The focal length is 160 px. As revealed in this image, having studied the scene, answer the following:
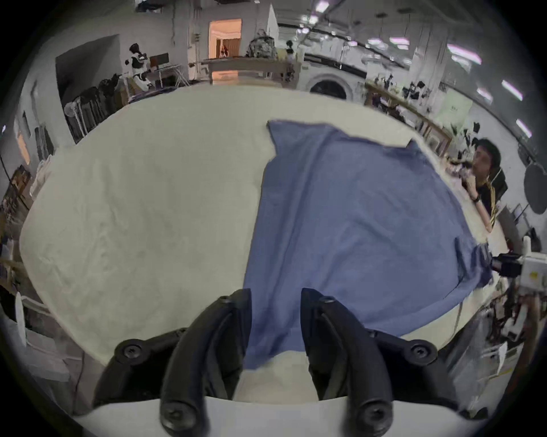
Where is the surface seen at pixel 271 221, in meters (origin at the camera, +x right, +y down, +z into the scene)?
(-0.003, 0.004, 0.214)

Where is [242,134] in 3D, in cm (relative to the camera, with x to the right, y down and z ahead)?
(-6.8, -18.4, 32.0)

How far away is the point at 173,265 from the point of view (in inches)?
6.49

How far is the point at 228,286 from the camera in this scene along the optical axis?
165mm

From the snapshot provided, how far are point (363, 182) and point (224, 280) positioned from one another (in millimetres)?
299

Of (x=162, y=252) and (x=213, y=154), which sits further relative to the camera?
(x=213, y=154)

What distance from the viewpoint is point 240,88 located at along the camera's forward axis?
636 millimetres

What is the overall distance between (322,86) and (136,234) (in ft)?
5.319

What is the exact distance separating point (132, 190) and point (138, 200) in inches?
1.31

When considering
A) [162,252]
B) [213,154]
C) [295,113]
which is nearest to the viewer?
[162,252]

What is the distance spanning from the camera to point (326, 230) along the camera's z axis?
21.7cm

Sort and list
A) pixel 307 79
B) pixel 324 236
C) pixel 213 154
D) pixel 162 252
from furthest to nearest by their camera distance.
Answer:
pixel 307 79, pixel 213 154, pixel 324 236, pixel 162 252

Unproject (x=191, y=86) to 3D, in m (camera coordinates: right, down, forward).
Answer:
(-0.472, -0.763, 0.650)

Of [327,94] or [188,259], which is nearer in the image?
[188,259]

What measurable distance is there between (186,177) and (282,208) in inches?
6.34

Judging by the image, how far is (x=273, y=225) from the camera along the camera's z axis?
213 millimetres

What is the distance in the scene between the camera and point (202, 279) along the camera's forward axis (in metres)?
0.165

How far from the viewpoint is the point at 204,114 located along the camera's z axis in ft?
1.237

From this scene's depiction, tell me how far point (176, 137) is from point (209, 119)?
0.370 ft

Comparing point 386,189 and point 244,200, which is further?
point 386,189

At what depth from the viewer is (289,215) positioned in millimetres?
221

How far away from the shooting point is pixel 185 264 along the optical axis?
0.555ft

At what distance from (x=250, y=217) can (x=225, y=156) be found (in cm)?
14.0
